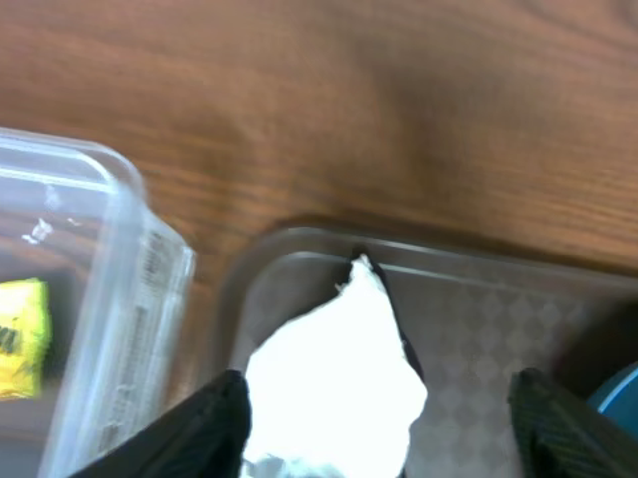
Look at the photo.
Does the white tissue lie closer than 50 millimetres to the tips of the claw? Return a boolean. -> False
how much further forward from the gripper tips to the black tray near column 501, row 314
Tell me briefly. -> Roughly 133 millimetres.
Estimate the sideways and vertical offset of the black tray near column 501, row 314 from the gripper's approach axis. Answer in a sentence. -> Move 71 millimetres right and 75 millimetres down.
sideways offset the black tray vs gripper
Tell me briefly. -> Just about 71 millimetres right.
